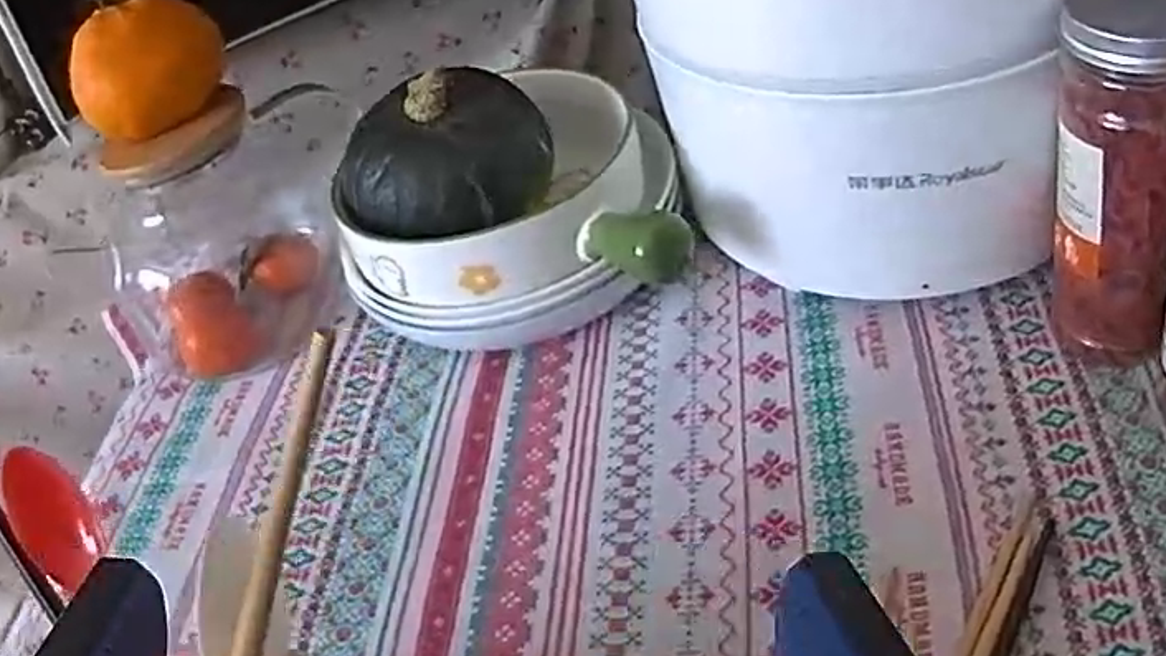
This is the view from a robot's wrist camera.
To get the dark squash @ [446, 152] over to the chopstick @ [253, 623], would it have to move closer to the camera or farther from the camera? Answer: closer
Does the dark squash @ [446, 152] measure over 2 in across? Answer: yes
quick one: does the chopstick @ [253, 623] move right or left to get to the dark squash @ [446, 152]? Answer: right
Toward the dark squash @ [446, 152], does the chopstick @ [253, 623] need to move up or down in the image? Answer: up
